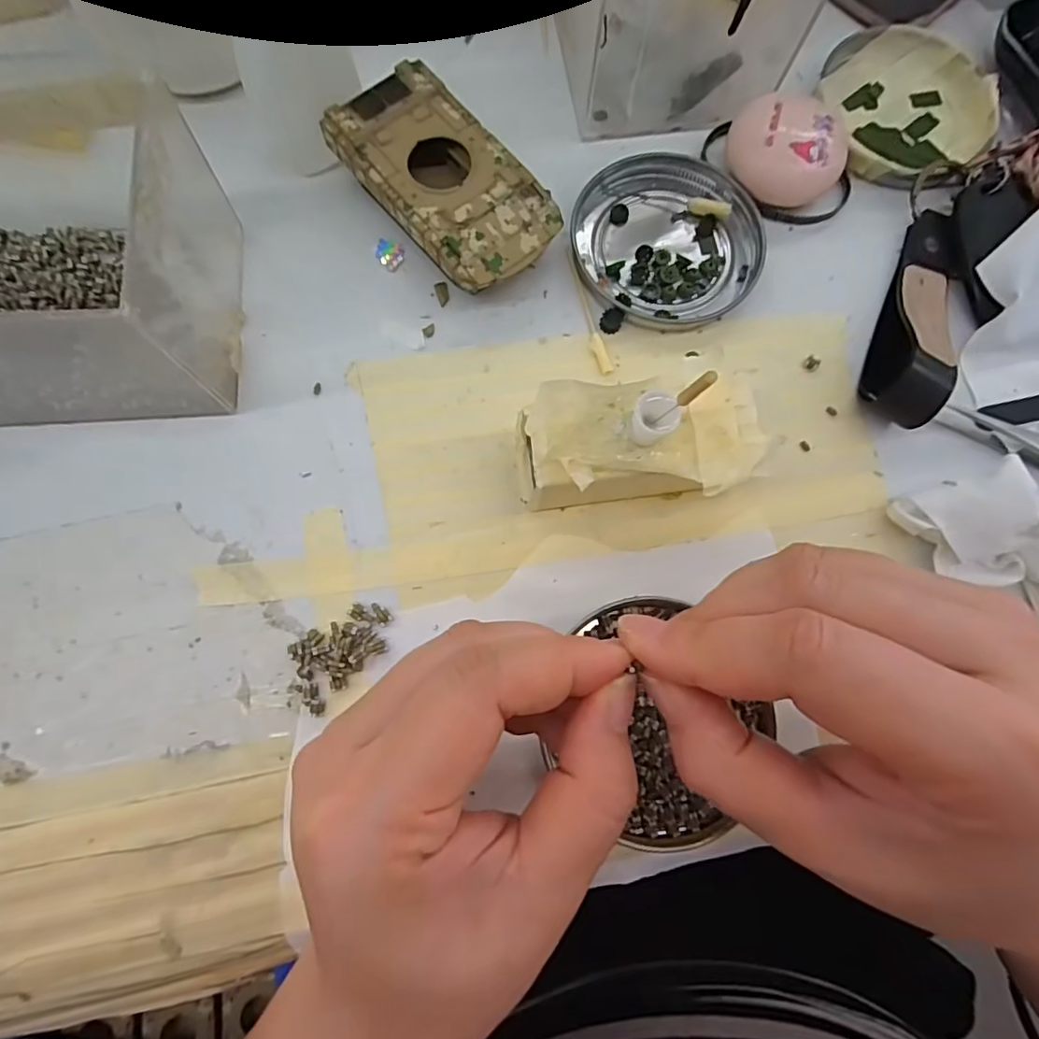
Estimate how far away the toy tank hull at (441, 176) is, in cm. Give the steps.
Endpoints: (362, 90), (526, 268)
Physical size ≈ 9.8 cm
Size in pixels = √((526 − 362)² + (268 − 90)²) = 242 px
Focal length ≈ 580 px
Depth = focal length × physical size ÷ size in pixels = 580 × 9.8 ÷ 242 = 23.5 cm
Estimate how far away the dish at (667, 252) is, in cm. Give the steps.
Endpoints: (570, 241), (766, 241)
Physical size ≈ 8.3 cm
Size in pixels = 766 − 570 = 196 px
Depth = focal length × physical size ÷ size in pixels = 580 × 8.3 ÷ 196 = 24.6 cm
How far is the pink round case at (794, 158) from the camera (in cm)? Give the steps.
Endpoints: (724, 150), (849, 150)
Physical size ≈ 5.3 cm
Size in pixels = 849 − 724 = 125 px
Depth = focal length × physical size ÷ size in pixels = 580 × 5.3 ÷ 125 = 24.6 cm
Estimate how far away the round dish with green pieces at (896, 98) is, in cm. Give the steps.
Endpoints: (815, 91), (999, 91)
Physical size ≈ 8.4 cm
Size in pixels = 999 − 815 = 184 px
Depth = focal length × physical size ÷ size in pixels = 580 × 8.4 ÷ 184 = 26.5 cm
